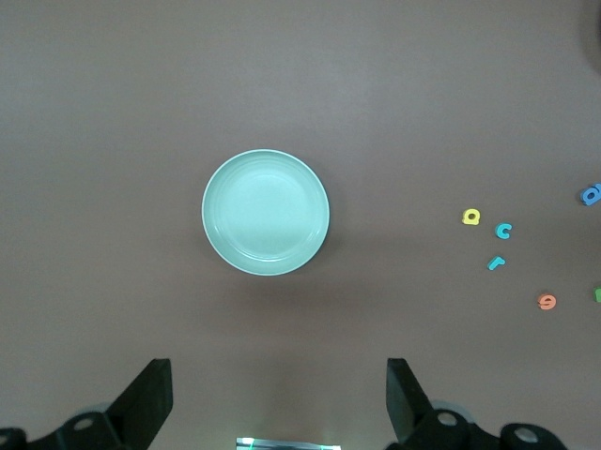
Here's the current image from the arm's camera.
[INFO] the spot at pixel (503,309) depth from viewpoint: 60.6 cm
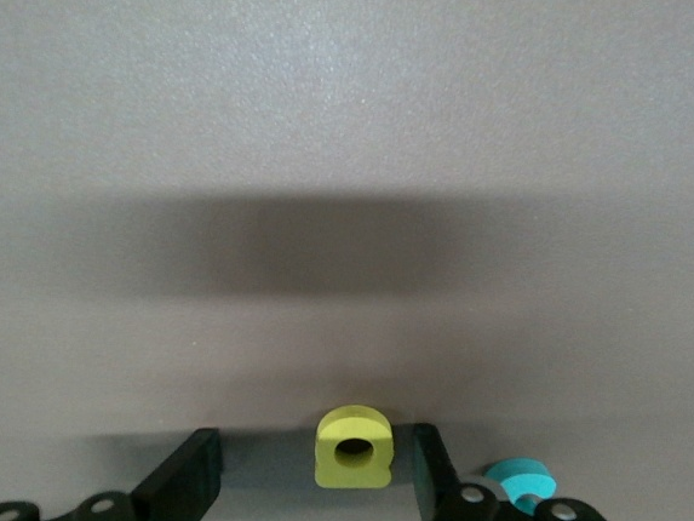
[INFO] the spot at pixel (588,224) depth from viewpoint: 13.7 cm
